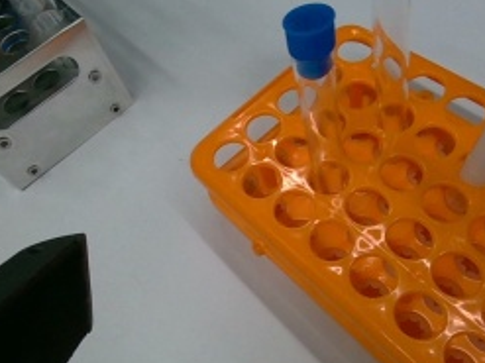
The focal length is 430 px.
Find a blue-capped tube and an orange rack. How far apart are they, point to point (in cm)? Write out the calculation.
Blue-capped tube: at (395, 85), depth: about 19.5 cm
Orange rack: at (389, 244), depth: about 17.6 cm
Difference across the image: about 7.2 cm
Depth difference = 19.5 - 17.6 = 1.9 cm
Total distance = sqrt(difference across the image^2 + depth difference^2) = sqrt(7.2^2 + 1.9^2) = 7.4 cm
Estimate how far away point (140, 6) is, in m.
0.366
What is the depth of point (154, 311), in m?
0.234
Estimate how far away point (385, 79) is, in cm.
19.3
